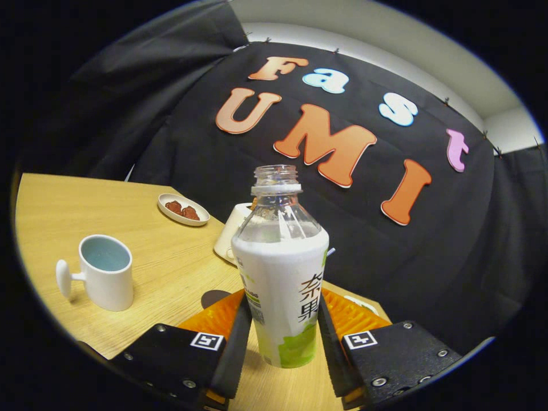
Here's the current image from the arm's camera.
### Could you check if pixel column 401, row 249 is closer to the camera than 20 centimeters?
1. No
2. Yes
1. No

### camera to pixel column 197, row 209 distance pls
1. 93.8 centimeters
2. 62.3 centimeters
2. 62.3 centimeters

### Say how much deeper pixel column 381, row 128 sits than pixel column 168, row 314.
1. 186.5 centimeters
2. 69.1 centimeters
3. 42.1 centimeters
4. 113.5 centimeters
3. 42.1 centimeters

### What's the camera's distance to the bench near column 165, row 268?
1. 27.5 centimeters
2. 12.9 centimeters
1. 27.5 centimeters

### whether pixel column 152, row 158 is farther from the viewer than pixel column 170, row 206
1. No
2. Yes
2. Yes

### distance from pixel column 170, row 206 to the bench near column 165, row 268?
1. 31.8 centimeters
2. 17.0 centimeters
3. 9.1 centimeters
4. 59.4 centimeters
1. 31.8 centimeters

### Could you check if pixel column 174, row 246 is closer to the camera than 20 centimeters?
1. No
2. Yes
1. No

### How far apart, point to point, are pixel column 381, row 128 and pixel column 168, row 314?
1. 24.5 centimeters
2. 89.5 centimeters
3. 12.8 centimeters
4. 46.8 centimeters
2. 89.5 centimeters

